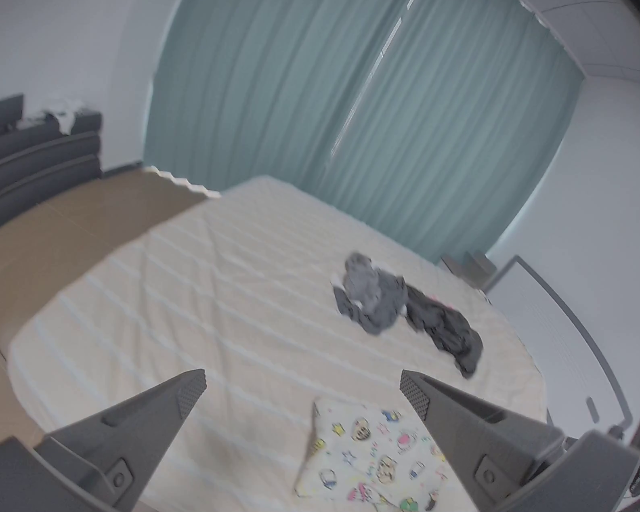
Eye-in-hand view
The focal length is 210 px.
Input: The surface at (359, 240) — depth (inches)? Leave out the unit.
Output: 43.9
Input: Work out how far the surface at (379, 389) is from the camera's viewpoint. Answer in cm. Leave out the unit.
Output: 42.8
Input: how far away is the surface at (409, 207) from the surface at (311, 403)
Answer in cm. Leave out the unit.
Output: 161.4
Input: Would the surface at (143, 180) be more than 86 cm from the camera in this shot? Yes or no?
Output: yes
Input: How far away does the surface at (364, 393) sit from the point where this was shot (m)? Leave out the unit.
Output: 0.404
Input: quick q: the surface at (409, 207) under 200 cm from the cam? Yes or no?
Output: yes
